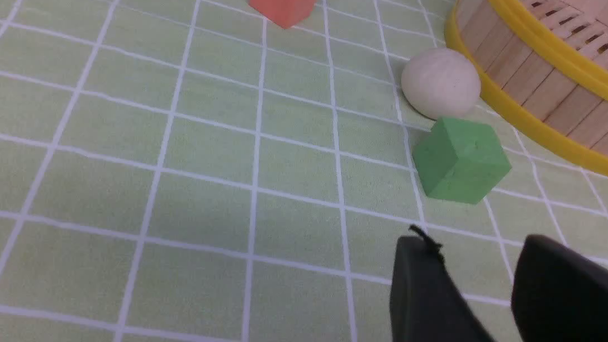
open gripper how much for the green cube at pixel (460, 160), in centimeters? -> About 5.6 cm.
